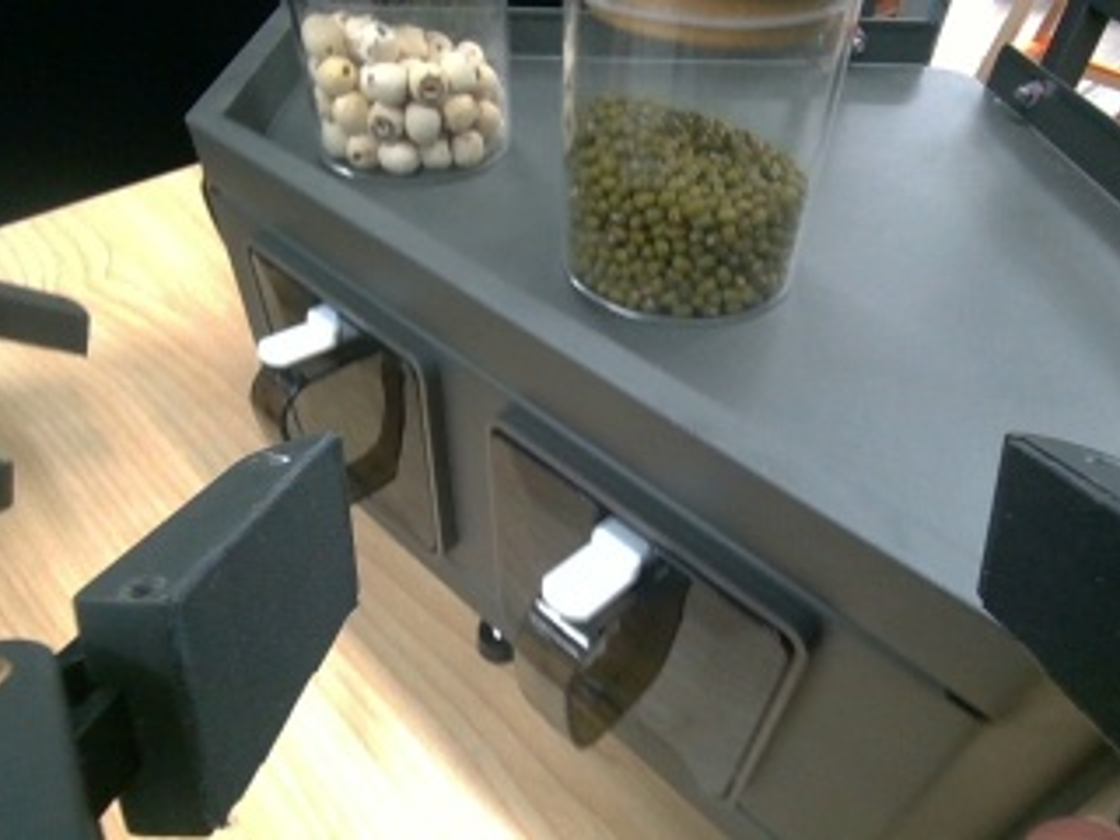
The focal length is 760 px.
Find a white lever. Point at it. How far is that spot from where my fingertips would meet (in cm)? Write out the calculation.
Where the fingertips would meet: at (664, 464), depth ≈ 11.2 cm
White lever: at (593, 579), depth ≈ 15.3 cm
Ahead = object depth − fingertip depth = 15.3 − 11.2 = 4.1 cm
Right of the fingertips ≈ -1.1 cm
Down from the fingertips ≈ 2.5 cm
Distance = √(ahead² + right² + down²) = √(4.1² + (-1.1)² + 2.5²) = 4.9 cm
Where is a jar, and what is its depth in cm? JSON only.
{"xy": [701, 78], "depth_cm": 15.9}
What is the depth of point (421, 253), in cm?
17.5
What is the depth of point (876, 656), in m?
0.130
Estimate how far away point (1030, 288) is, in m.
0.222
